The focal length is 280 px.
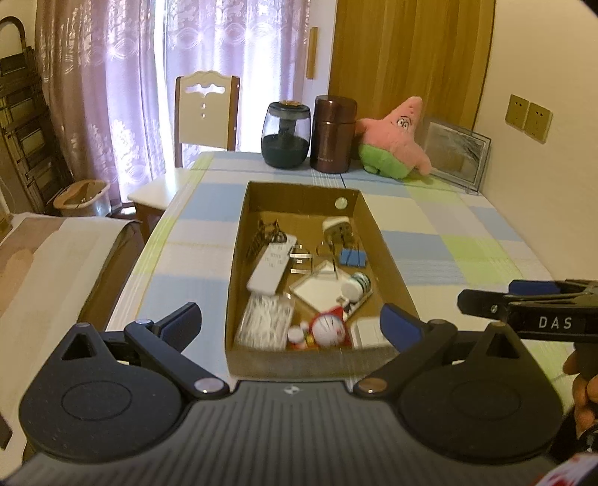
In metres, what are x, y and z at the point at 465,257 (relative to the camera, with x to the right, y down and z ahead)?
(0.338, 0.041, 0.469)

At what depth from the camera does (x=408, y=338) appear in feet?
0.332

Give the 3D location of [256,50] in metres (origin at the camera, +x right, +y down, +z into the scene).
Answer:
(-0.190, -1.012, 1.269)

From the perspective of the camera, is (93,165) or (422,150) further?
(93,165)

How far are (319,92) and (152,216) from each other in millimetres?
906

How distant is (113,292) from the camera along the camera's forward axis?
31.60 inches

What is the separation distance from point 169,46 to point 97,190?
1.054 meters

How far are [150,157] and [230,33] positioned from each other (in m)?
0.886

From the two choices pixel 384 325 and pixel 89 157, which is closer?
pixel 384 325

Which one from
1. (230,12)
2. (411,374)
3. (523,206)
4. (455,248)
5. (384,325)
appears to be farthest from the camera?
(230,12)

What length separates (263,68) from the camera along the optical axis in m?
1.331

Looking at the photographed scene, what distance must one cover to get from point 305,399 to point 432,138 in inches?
33.06

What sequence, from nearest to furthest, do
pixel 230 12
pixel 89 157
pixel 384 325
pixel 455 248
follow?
1. pixel 384 325
2. pixel 455 248
3. pixel 230 12
4. pixel 89 157

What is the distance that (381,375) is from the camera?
63 mm

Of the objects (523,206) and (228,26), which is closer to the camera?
(523,206)

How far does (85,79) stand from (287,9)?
1.282m

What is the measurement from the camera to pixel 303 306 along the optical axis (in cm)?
36.4

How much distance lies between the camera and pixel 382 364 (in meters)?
0.272

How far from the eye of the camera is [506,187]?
0.602 meters

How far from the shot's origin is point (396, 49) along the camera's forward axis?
591 millimetres

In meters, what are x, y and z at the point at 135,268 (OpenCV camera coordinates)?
(-0.243, 0.050, 0.386)

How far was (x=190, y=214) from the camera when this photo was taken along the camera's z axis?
51.0cm

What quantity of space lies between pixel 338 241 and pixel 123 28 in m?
1.685
